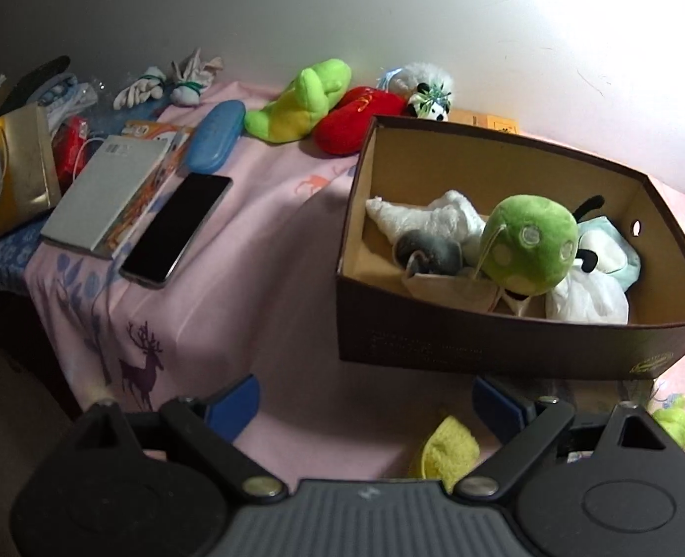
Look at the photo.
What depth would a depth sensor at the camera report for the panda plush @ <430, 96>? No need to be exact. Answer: Roughly 50 centimeters from the viewpoint.
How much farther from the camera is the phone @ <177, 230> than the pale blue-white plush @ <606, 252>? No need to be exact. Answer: Roughly 6 centimeters.
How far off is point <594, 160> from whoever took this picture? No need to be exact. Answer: Around 32 centimeters.
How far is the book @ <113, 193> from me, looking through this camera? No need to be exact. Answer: About 46 centimeters from the camera.
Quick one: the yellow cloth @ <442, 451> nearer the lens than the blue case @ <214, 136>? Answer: Yes
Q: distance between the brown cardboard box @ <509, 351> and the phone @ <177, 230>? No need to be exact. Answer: Somewhere around 37 centimeters.
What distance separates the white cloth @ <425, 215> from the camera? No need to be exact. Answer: The camera is 35 centimeters from the white cloth @ <425, 215>.
